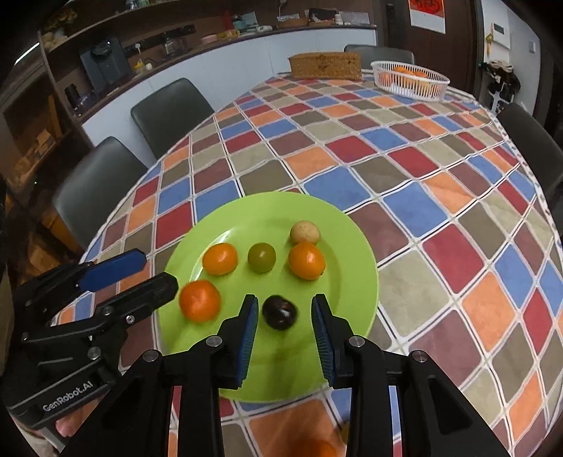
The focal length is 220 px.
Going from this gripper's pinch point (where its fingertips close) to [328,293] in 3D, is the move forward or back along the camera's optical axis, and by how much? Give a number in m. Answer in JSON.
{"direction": "forward", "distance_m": 0.059}

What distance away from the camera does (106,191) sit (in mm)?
576

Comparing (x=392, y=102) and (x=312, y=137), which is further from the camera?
(x=392, y=102)

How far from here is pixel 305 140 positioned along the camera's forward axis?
0.351 meters

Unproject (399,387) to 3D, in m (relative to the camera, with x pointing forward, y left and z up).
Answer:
(0.062, -0.045, -0.057)

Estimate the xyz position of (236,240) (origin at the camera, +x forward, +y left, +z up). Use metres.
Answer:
(0.242, 0.054, 0.002)

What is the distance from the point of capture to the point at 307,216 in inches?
9.11

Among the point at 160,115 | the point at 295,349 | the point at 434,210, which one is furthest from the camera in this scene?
the point at 160,115

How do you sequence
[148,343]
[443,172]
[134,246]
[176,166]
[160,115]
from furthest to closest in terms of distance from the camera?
[160,115] → [176,166] → [134,246] → [443,172] → [148,343]

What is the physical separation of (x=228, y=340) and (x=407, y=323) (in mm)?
159

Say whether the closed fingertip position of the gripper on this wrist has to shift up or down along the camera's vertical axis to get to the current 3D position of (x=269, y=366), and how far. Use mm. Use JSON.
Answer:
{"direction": "down", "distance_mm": 64}

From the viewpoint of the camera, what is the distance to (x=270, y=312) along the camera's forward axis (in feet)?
0.558

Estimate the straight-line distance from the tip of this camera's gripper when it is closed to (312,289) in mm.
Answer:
70

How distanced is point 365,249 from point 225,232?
155mm

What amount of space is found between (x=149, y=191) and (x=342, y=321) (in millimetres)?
435

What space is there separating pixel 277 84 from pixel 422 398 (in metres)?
0.863

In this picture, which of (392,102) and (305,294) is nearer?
(305,294)

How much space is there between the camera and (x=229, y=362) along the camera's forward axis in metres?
0.071

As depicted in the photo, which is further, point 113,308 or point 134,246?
point 134,246

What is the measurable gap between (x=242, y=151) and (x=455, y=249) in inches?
14.55

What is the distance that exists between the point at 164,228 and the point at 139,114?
2.600 ft

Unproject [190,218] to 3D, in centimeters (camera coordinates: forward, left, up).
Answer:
(29.3, 13.6, 3.5)

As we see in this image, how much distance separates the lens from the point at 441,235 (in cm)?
20.2

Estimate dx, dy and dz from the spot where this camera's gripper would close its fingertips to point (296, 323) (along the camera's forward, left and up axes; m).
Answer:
(0.050, -0.009, -0.034)

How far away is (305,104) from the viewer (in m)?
0.462

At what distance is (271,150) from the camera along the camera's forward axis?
352 mm

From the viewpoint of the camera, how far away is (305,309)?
0.608ft
